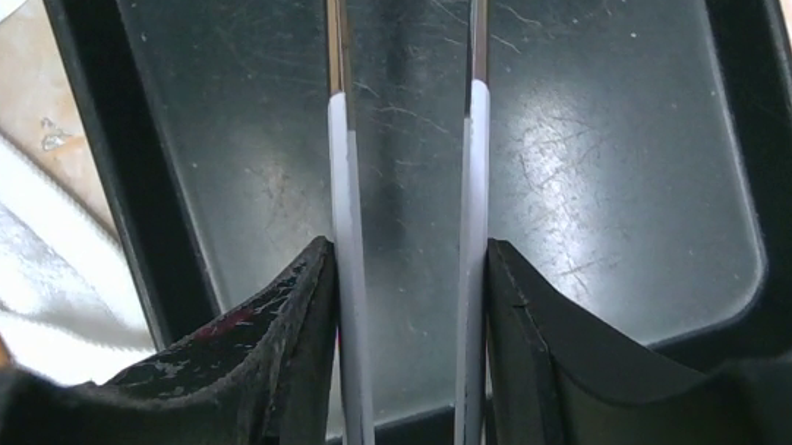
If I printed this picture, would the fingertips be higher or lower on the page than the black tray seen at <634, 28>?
lower
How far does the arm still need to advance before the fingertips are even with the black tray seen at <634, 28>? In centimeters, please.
11.4 cm
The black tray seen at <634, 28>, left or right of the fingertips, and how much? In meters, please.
0.080 m to the right
